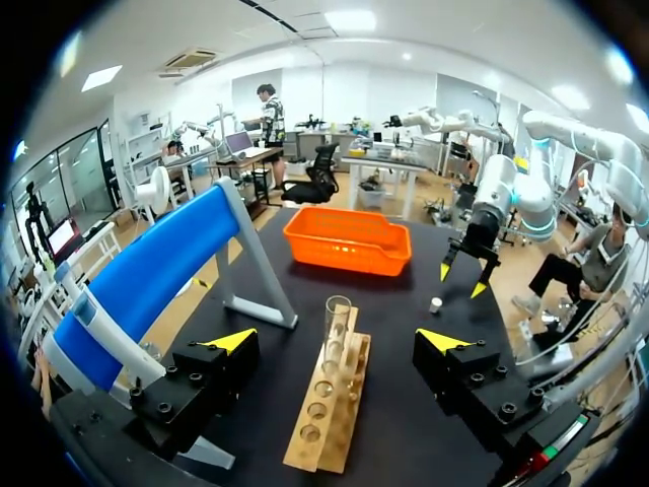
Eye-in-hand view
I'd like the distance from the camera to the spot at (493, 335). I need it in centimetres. 34.7cm.
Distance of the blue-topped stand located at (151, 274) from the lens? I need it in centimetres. 14.5cm.
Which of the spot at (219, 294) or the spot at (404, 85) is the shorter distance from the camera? The spot at (219, 294).
